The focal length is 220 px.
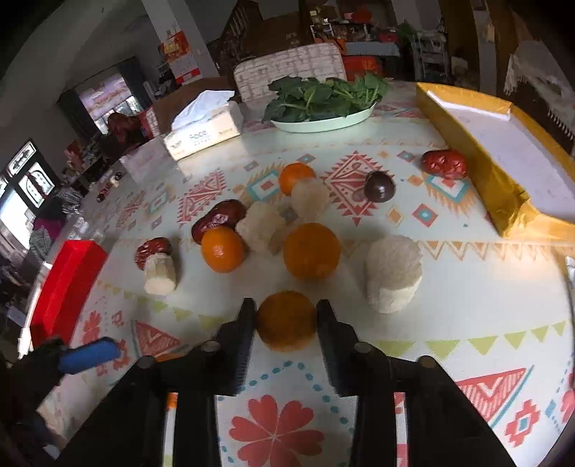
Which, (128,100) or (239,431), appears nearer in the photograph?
(239,431)

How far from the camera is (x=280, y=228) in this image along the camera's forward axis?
0.488 feet

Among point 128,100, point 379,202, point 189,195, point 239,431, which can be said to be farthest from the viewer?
point 128,100

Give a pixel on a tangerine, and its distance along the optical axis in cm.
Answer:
(286, 322), 10.1 cm

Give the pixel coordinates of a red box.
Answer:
(67, 287)

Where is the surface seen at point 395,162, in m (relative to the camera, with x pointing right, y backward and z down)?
(0.111, -0.188, -0.086)

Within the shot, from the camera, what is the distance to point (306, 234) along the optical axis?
0.125 m

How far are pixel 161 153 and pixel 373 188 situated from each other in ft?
1.722

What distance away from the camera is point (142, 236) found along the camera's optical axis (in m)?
0.242

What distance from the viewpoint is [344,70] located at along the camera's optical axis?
0.568 meters

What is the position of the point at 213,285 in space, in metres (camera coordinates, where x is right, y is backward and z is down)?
(-0.054, -0.162, 0.028)

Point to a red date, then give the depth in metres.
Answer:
(445, 163), 0.143 metres

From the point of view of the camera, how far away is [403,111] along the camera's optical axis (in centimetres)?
25.9

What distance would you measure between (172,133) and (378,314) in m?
0.407

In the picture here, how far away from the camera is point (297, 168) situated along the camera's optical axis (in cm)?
17.5

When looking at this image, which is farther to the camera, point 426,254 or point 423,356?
point 426,254

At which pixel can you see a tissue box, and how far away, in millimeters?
(205, 129), 315 millimeters

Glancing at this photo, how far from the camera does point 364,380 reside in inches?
2.36

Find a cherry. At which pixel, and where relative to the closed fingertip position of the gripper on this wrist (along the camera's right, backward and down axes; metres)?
(379, 187), offset (0.070, -0.020, -0.082)

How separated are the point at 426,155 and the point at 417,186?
0.033 meters

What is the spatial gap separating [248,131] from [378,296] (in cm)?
34.5

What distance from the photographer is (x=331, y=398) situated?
0.310 ft
